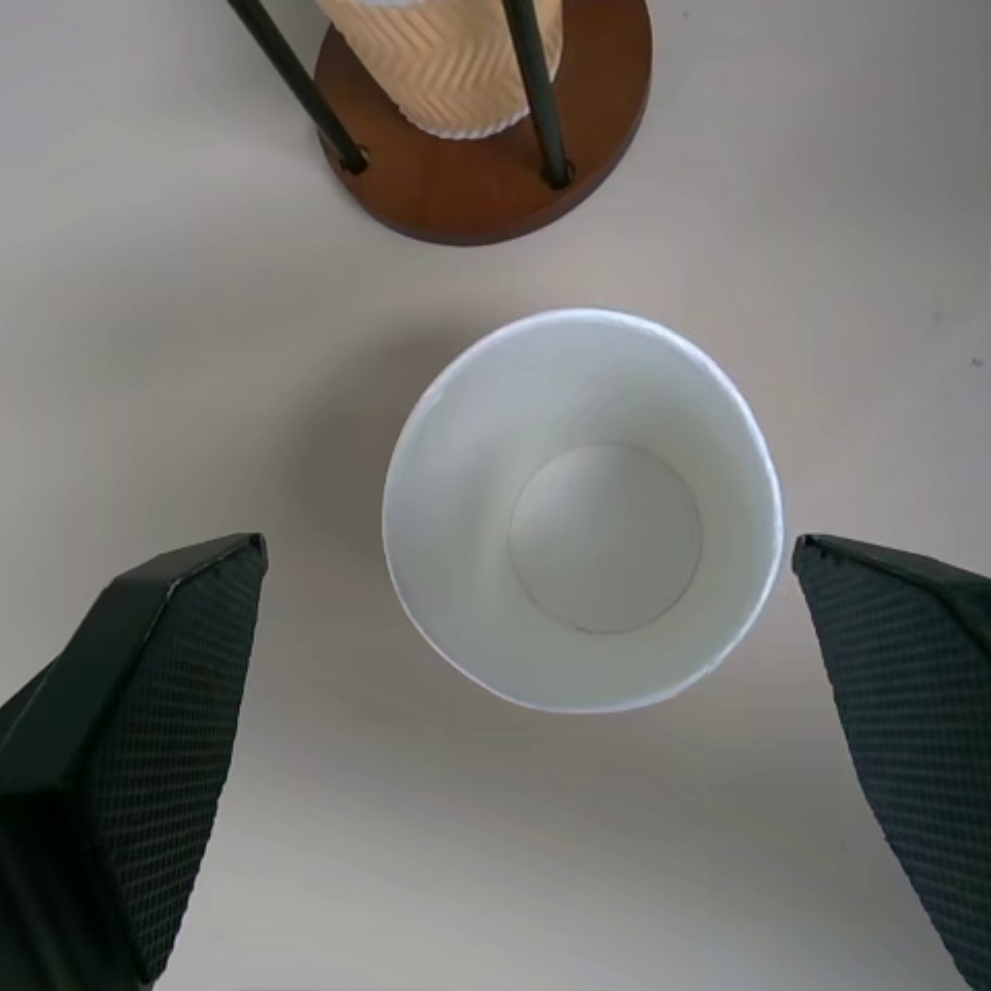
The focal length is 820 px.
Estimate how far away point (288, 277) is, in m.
0.268
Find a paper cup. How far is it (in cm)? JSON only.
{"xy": [583, 506], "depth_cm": 23.8}
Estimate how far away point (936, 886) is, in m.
0.075
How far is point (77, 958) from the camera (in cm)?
6.2
